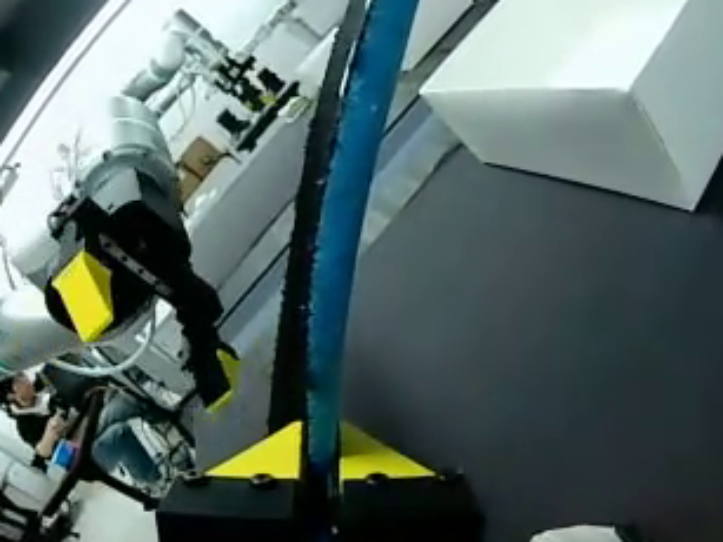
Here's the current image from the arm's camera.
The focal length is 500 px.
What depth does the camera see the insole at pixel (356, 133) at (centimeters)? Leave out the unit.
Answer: 8.1
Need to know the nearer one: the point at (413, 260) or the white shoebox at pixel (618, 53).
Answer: white shoebox at pixel (618, 53)
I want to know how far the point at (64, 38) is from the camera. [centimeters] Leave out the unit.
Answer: 358.8
